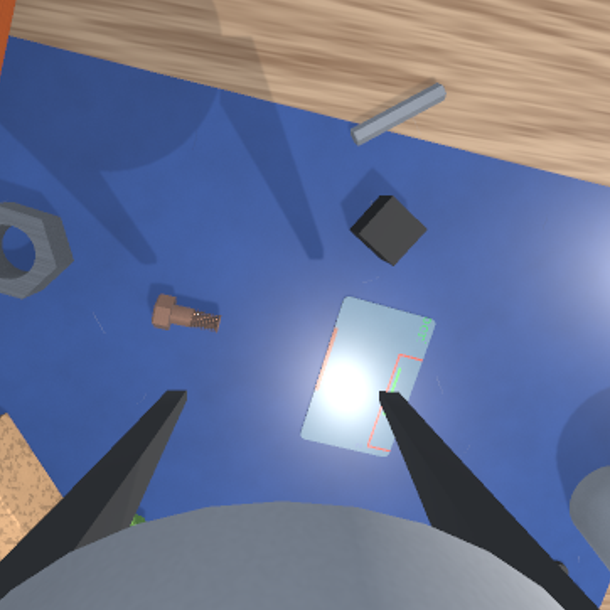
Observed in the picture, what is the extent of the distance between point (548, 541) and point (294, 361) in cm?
20.5

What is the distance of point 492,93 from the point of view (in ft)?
0.744

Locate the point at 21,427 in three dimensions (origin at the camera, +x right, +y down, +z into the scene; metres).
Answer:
(-0.152, 0.065, 0.241)

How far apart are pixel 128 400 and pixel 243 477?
78mm

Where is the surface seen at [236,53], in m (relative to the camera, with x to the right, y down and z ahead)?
(-0.033, -0.120, 0.210)

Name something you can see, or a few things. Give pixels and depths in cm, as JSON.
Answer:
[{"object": "block", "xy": [388, 230], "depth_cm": 21.3}, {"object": "bolt", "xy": [181, 315], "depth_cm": 22.3}, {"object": "card", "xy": [363, 369], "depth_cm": 25.3}]

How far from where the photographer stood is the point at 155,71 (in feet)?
0.682

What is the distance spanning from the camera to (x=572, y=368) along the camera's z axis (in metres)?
0.268

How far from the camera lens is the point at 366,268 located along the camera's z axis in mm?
240

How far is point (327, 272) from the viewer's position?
238 mm

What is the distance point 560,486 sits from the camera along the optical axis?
28.6 centimetres

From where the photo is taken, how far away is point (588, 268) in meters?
0.254

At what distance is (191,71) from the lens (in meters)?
0.209

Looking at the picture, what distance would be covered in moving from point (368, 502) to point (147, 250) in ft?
0.634
